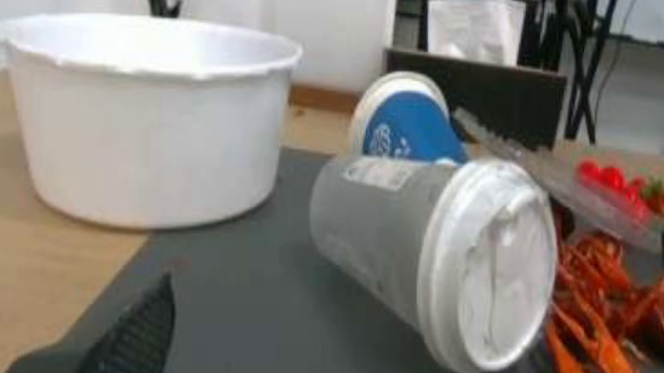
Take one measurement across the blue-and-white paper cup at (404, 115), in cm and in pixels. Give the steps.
Physical span: about 8.0 cm
Opposite edges: (354, 110), (451, 120)
Apparent span = sqrt((451 - 354)^2 + (120 - 110)^2) = 98 px
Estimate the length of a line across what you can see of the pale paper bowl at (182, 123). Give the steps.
Physical span: about 18.7 cm
Opposite edges: (17, 114), (282, 130)
Apparent span = sqrt((282 - 17)^2 + (130 - 114)^2) = 265 px
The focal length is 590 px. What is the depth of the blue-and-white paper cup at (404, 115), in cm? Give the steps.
Depth = focal length * physical span / apparent span = 590 * 8.0 / 98 = 48.2 cm
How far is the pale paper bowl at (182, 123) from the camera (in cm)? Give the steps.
Depth = focal length * physical span / apparent span = 590 * 18.7 / 265 = 41.6 cm
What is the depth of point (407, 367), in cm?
31.9
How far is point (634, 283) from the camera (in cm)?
40.8
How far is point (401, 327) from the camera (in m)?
0.351
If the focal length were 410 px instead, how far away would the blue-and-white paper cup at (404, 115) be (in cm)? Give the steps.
Depth = focal length * physical span / apparent span = 410 * 8.0 / 98 = 33.5 cm
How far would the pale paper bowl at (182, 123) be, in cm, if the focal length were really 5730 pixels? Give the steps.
Depth = focal length * physical span / apparent span = 5730 * 18.7 / 265 = 404.3 cm
